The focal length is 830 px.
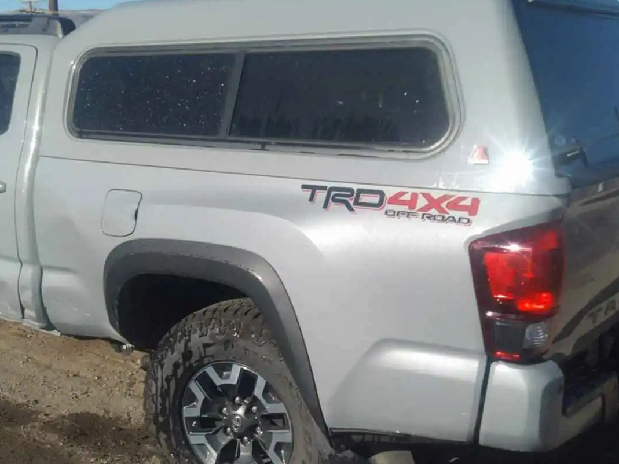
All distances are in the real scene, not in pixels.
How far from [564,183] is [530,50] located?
0.51m

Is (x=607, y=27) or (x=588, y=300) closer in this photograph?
(x=588, y=300)

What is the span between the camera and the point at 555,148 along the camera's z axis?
2733 millimetres

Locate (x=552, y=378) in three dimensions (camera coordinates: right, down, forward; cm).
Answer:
(76, 46, 269)

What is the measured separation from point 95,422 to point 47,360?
108cm

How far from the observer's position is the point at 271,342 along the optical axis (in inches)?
125

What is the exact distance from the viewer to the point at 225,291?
3.50 m

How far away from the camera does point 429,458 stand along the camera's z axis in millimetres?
3704

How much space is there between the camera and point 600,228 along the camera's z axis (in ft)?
9.63

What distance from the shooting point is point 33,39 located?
4081 millimetres

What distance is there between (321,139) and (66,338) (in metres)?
3.36

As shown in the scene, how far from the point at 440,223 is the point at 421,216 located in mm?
68

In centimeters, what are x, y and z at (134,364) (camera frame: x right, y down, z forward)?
(-113, 85, 526)

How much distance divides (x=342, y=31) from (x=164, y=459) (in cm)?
191

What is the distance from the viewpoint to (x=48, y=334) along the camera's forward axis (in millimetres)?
5778

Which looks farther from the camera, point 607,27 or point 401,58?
point 607,27

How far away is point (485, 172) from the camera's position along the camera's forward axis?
8.78 feet

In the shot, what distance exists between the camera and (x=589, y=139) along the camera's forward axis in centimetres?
304

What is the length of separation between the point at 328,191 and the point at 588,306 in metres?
0.97

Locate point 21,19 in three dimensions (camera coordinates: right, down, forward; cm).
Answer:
(-154, -114, 437)

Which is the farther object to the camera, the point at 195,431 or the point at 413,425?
the point at 195,431
